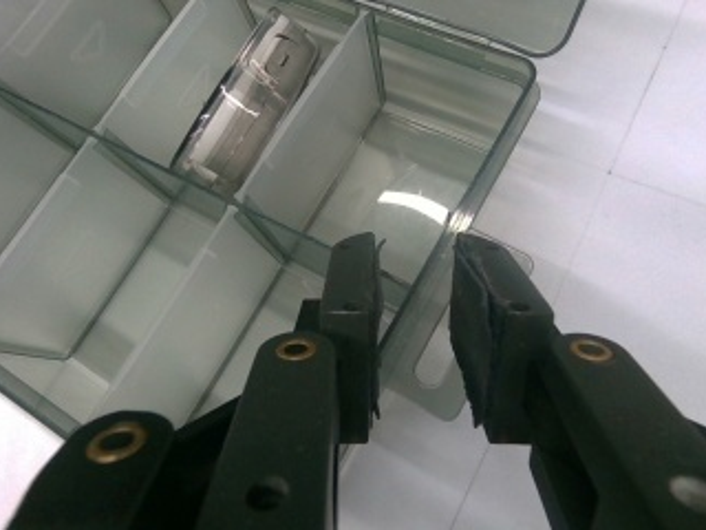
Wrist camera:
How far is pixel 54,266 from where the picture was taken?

Roughly 5.4 in.

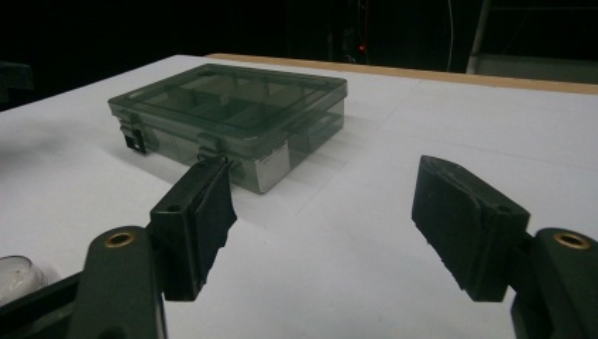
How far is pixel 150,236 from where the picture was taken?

Roughly 2.8 in.

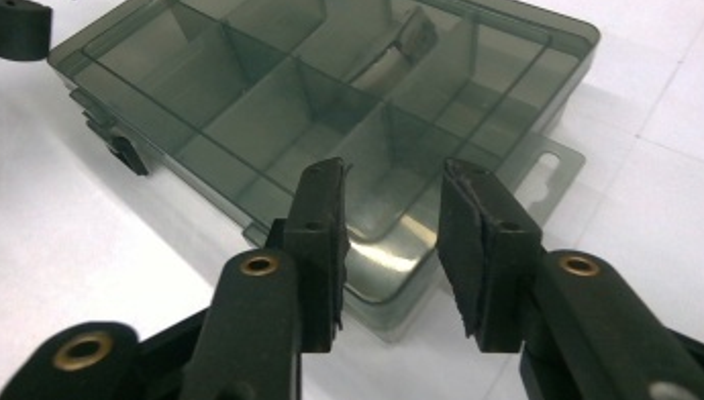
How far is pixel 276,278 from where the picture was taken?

Roughly 2.7 in.

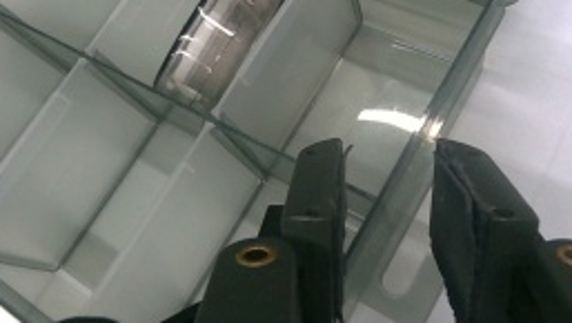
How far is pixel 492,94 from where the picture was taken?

Roughly 5.8 in.

